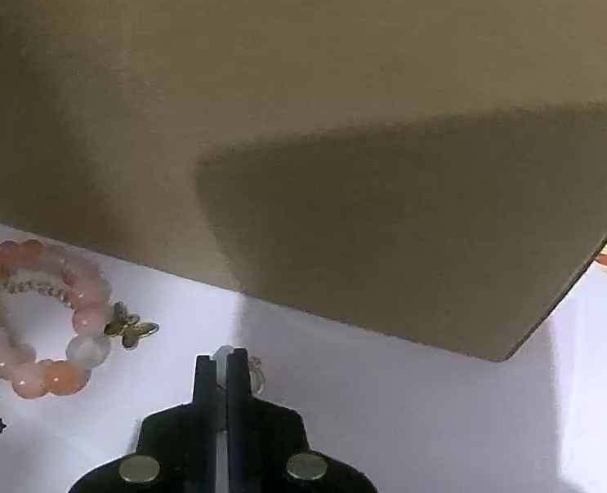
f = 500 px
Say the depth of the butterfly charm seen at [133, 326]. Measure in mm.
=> around 136 mm
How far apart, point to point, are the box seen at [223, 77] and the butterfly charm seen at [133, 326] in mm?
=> around 84 mm
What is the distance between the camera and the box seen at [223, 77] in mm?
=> around 81 mm
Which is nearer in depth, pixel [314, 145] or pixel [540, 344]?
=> pixel [314, 145]
